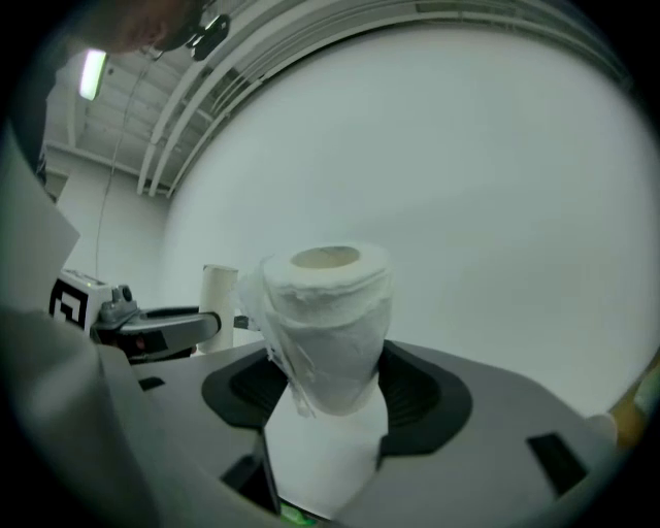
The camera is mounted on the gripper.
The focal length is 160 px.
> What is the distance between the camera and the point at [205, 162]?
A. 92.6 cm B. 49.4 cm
A
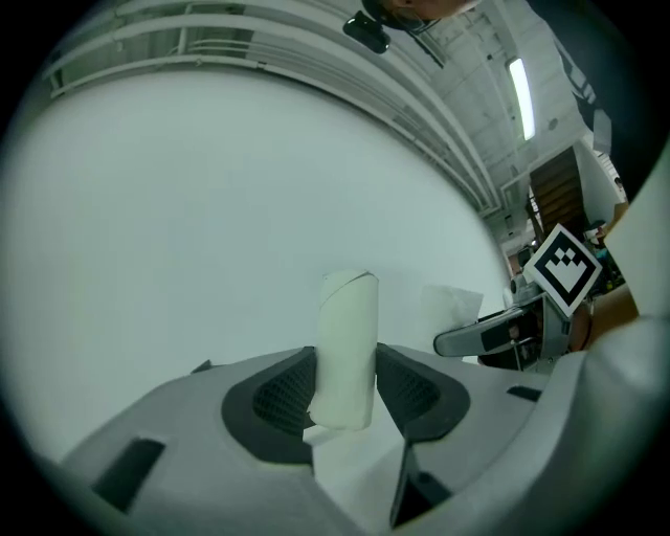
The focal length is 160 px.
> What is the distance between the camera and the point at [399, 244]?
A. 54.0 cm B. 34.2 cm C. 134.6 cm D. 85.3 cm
A
